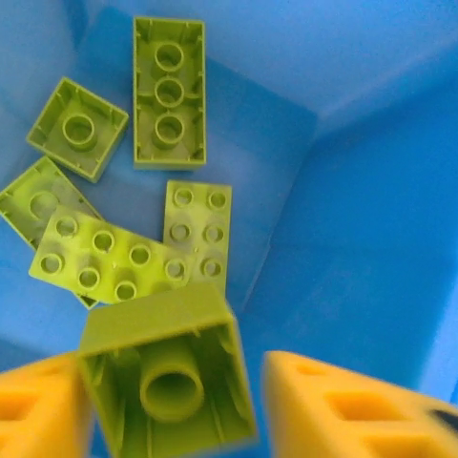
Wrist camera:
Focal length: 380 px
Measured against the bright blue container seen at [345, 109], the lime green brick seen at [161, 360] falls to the left in the image.
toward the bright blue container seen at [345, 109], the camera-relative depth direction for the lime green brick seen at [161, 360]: farther
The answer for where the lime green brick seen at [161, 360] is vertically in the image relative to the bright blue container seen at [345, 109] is down.
